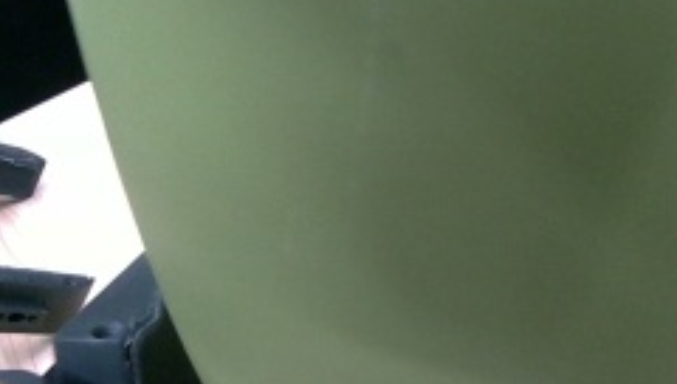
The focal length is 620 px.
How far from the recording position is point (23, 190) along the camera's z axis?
314 mm

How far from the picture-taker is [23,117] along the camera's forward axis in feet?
1.26

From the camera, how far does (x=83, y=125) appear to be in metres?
0.37

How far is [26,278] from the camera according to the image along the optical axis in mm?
225
